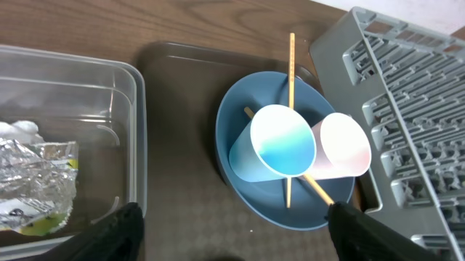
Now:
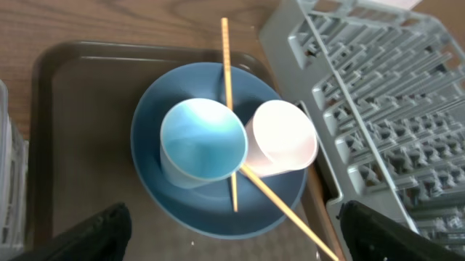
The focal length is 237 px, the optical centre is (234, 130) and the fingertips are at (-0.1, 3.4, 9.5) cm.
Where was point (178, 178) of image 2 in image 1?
[254, 171]
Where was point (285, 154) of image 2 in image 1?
[341, 162]
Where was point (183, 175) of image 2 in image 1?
[266, 168]
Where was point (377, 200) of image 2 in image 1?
[419, 213]
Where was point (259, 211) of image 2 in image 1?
[307, 210]
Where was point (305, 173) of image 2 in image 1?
[353, 181]
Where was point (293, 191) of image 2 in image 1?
[344, 195]
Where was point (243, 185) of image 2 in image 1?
[295, 186]
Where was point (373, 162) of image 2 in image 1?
[413, 179]
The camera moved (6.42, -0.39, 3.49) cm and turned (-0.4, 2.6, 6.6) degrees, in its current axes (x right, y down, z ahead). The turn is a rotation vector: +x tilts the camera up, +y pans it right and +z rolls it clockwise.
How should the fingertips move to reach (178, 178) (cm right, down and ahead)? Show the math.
In image 1: (254, 171)
Lens distortion: small
Without the rotation = (254, 171) rotated by (0.4, -2.6, -6.6) degrees = (248, 167)
Parallax in x = 248 - 178 = 70 px
Pixels from centre = 248 - 234 = 14 px
Depth = (focal length * move right - pixels from centre * move ahead) / parallax = (237 * 6.42 - 14 * 3.49) / 70 = (1521.54 - 48.86) / 70 = 1472.68 / 70 = 21.0 cm
Right of the camera = (x - centre x) * depth / focal length = (178 - 234) * 21.0 / 237 = -5.0 cm
Down from the camera = (y - centre y) * depth / focal length = (178 - 130) * 21.0 / 237 = 4.3 cm
From the fingertips = (right, down, depth) - fingertips = (-5.0, 4.3, 21.0) - (-0.1, 3.4, 9.5) = (-4.9, 0.9, 11.5) cm
Would the fingertips close on that exact spot? no
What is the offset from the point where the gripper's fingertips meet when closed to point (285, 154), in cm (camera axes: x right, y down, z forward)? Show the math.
In image 1: (341, 162)
Lens distortion: small
Without the rotation = (341, 162) rotated by (0.4, -2.6, -6.6) degrees = (331, 148)
Parallax in x = 331 - 285 = 46 px
Pixels from centre = 331 - 234 = 97 px
Depth = (focal length * move right - pixels from centre * move ahead) / parallax = (237 * 6.42 - 97 * 3.49) / 46 = (1521.54 - 338.53) / 46 = 1183.01 / 46 = 25.7 cm
Right of the camera = (x - centre x) * depth / focal length = (285 - 234) * 25.7 / 237 = 5.5 cm
Down from the camera = (y - centre y) * depth / focal length = (154 - 130) * 25.7 / 237 = 2.6 cm
From the fingertips = (right, down, depth) - fingertips = (5.5, 2.6, 25.7) - (-0.1, 3.4, 9.5) = (5.6, -0.8, 16.2) cm
Would the fingertips close on that exact spot? no
